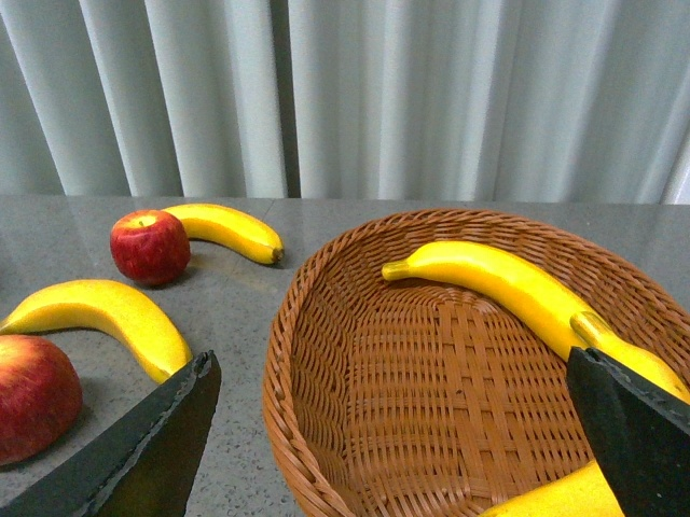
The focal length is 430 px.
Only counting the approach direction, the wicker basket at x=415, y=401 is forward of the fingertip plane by 12 centimeters.
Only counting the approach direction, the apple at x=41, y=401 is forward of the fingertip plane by 9 centimeters.
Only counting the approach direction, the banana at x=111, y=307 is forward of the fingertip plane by 19 centimeters.
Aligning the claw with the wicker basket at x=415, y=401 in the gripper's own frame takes 4 centimeters to the right and 14 centimeters down.
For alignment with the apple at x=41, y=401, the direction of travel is left.
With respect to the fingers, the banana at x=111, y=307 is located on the left.
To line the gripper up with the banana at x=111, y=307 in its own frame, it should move 19 centimeters to the left and 12 centimeters down.
